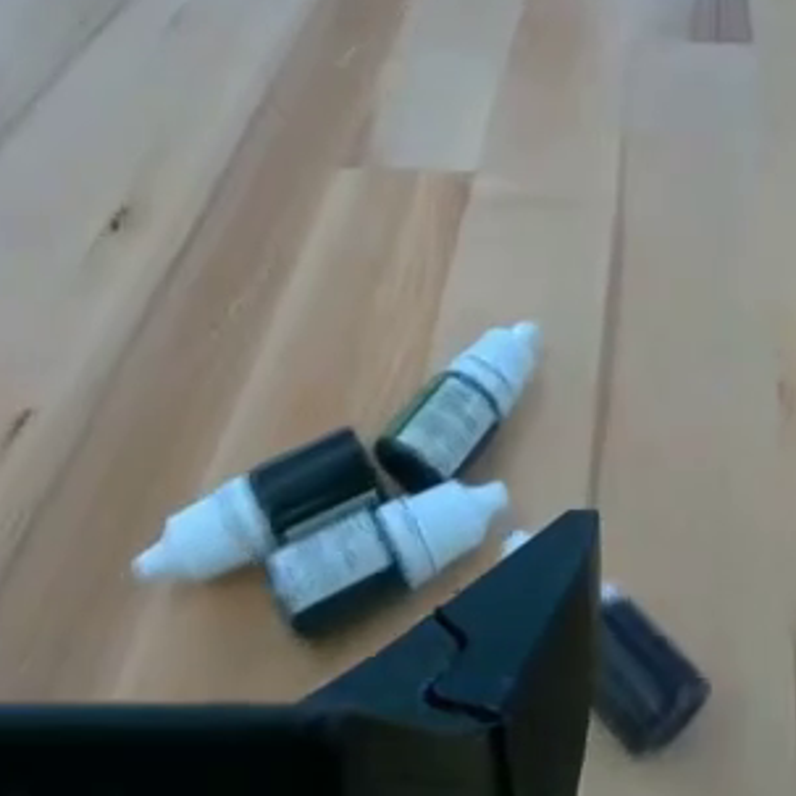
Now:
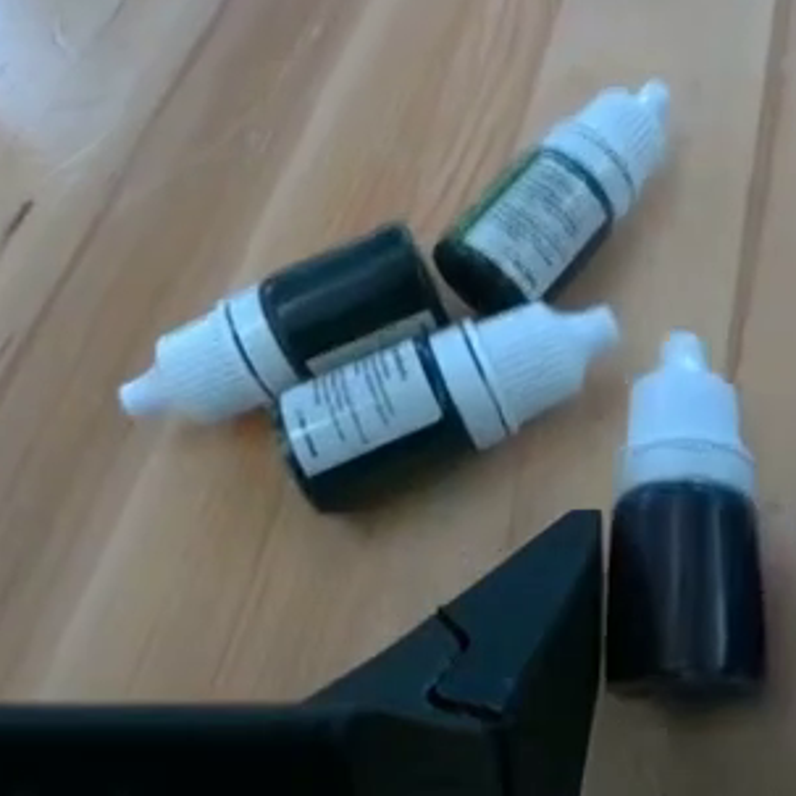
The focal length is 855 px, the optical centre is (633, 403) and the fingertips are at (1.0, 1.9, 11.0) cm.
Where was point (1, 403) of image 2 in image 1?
[16, 573]
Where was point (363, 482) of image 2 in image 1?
[332, 615]
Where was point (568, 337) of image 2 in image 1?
[474, 503]
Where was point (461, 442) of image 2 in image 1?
[399, 583]
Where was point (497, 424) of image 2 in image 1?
[428, 568]
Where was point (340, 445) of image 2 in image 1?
[316, 588]
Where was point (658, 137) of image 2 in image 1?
[529, 359]
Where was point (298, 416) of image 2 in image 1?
[285, 569]
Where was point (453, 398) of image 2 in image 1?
[398, 549]
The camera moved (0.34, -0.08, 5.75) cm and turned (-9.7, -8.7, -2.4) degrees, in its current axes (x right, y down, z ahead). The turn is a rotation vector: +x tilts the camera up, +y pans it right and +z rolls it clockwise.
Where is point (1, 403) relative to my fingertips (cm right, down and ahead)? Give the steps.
Match in image 1: (16, 573)
Lens distortion: small
Without the rotation = (16, 573) rotated by (9.7, 8.7, 2.4) degrees = (200, 397)
Shift in x = 200 - 1 = 199 px
Pixels from centre = 200 - 633 = -433 px
Depth = (focal length * move right - pixels from centre * move ahead) / shift = (855 * 0.34 - (-433) * 5.75) / 199 = (290.7 - (-2489.75)) / 199 = 2780.45 / 199 = 14.0 cm
Right of the camera ~ -10.5 cm
Down from the camera ~ 0.0 cm
From the fingertips = (right, down, depth) - fingertips = (-10.5, 0.0, 14.0) - (1.0, 1.9, 11.0) = (-11.5, -1.9, 3.0) cm
If I closed now, would that point be between the fingertips? no
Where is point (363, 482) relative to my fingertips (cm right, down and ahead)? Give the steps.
Match in image 1: (332, 615)
Lens distortion: small
Without the rotation = (332, 615) rotated by (9.7, 8.7, 2.4) degrees = (472, 451)
Shift in x = 472 - 363 = 109 px
Pixels from centre = 472 - 633 = -161 px
Depth = (focal length * move right - pixels from centre * move ahead) / shift = (855 * 0.34 - (-161) * 5.75) / 109 = (290.7 - (-925.75)) / 109 = 1216.45 / 109 = 11.2 cm
Right of the camera = (x - centre x) * depth / focal length = (363 - 633) * 11.2 / 855 = -3.5 cm
Down from the camera = (y - centre y) * depth / focal length = (482 - 403) * 11.2 / 855 = 1.0 cm
From the fingertips = (right, down, depth) - fingertips = (-3.5, 1.0, 11.2) - (1.0, 1.9, 11.0) = (-4.5, -0.9, 0.2) cm
If I closed now, would that point be between the fingertips? maybe
